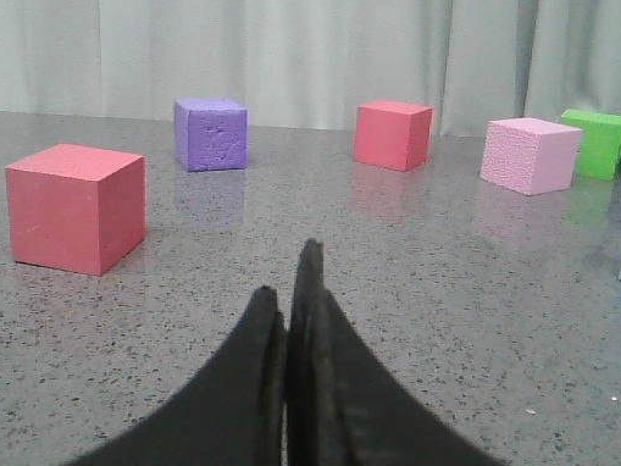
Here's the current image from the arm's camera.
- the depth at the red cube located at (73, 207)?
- It's 14 inches away.
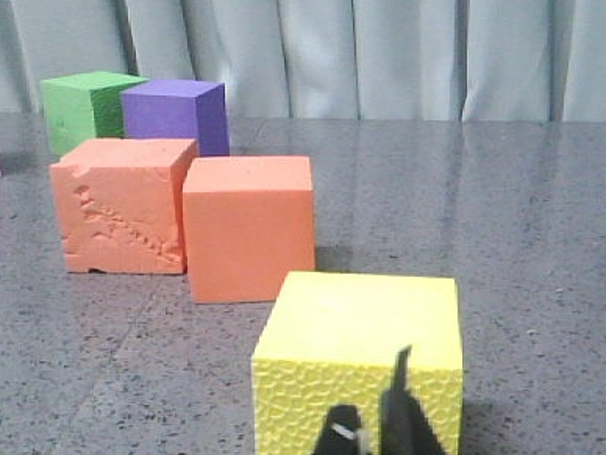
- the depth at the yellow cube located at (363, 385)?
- It's 9 inches away.
